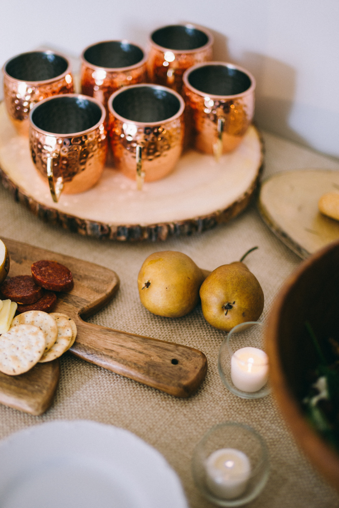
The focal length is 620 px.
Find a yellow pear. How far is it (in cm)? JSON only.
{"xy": [231, 296], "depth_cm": 60.0}
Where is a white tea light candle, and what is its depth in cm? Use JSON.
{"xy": [227, 473], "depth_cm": 50.3}
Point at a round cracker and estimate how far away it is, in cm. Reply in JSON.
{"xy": [60, 340], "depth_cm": 59.8}
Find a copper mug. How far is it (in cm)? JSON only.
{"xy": [68, 142], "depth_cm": 68.0}
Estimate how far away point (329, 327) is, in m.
0.515
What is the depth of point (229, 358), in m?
0.585
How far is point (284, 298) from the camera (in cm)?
45.1
